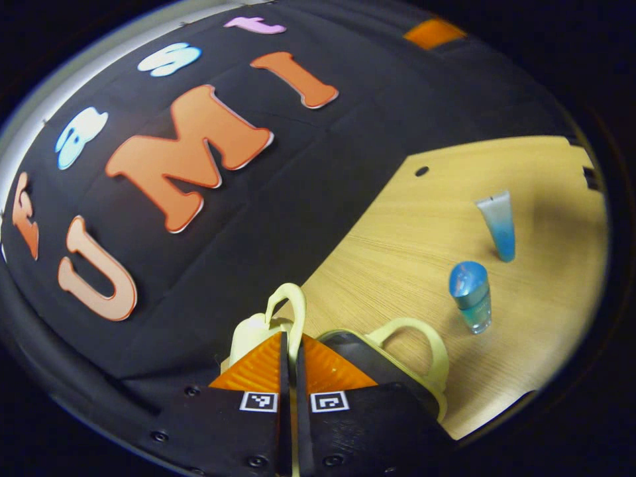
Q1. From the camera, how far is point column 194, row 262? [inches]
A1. 21.8 in

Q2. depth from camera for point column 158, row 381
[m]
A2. 0.518 m

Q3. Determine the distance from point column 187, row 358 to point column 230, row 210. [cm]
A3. 68.5 cm

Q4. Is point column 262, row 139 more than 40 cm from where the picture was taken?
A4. yes

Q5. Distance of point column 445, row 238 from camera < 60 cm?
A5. yes

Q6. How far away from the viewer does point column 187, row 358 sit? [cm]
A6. 59.3 cm

